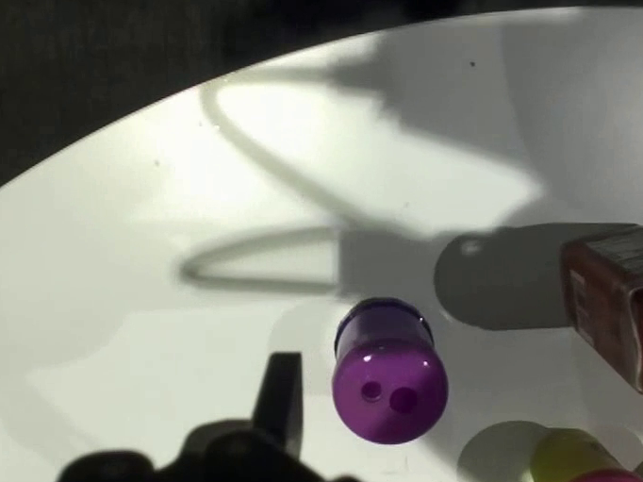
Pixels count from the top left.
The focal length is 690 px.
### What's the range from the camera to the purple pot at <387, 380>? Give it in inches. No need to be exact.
The purple pot at <387, 380> has a depth from the camera of 10 in.

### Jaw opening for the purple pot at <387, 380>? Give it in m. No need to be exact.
From the image, the width of the purple pot at <387, 380> is estimated at 0.04 m.

